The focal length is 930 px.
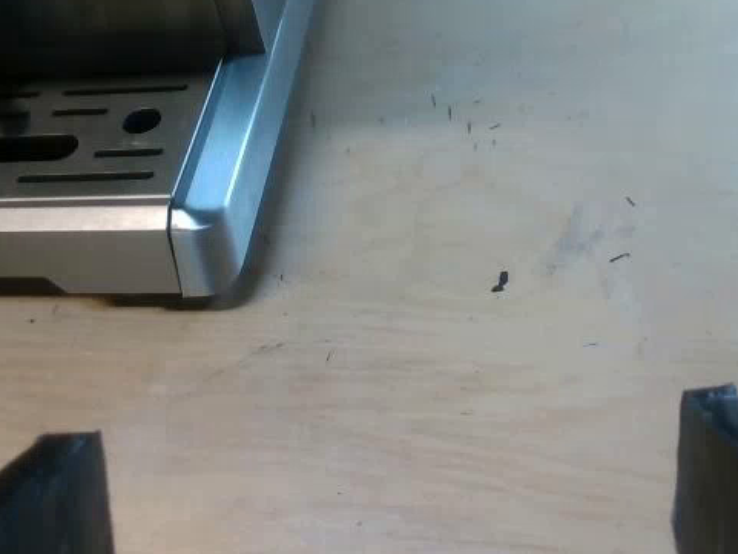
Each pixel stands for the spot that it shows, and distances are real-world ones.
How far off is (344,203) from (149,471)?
6.59 inches

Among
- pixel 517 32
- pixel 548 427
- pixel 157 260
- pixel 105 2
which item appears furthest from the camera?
pixel 517 32

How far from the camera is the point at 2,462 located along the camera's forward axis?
0.41 meters

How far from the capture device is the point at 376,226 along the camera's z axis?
18.38 inches

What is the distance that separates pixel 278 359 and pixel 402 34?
24.6 cm

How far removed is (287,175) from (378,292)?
0.10 meters

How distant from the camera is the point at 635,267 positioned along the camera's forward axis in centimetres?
42.6

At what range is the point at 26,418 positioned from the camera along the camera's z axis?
419 mm

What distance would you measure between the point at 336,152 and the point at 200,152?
9.5 cm

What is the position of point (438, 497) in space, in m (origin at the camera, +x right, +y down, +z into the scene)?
(0.027, 0.086, 0.365)

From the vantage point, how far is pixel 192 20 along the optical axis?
1.555 ft

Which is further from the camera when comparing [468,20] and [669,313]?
[468,20]

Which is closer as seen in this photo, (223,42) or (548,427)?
(548,427)

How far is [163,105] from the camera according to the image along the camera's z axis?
460 mm

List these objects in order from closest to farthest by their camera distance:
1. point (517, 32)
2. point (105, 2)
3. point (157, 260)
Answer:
point (157, 260) < point (105, 2) < point (517, 32)

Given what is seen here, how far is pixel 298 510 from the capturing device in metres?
0.37

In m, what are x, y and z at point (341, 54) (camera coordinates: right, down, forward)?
(-0.017, -0.134, 0.565)

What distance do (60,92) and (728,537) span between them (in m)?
0.45

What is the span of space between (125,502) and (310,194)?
7.24 inches

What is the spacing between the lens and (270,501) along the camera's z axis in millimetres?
375

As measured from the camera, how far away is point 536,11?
0.56 meters

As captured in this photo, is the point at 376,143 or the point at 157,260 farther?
the point at 376,143

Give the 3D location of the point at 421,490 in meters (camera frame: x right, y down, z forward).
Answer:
(0.020, 0.083, 0.368)
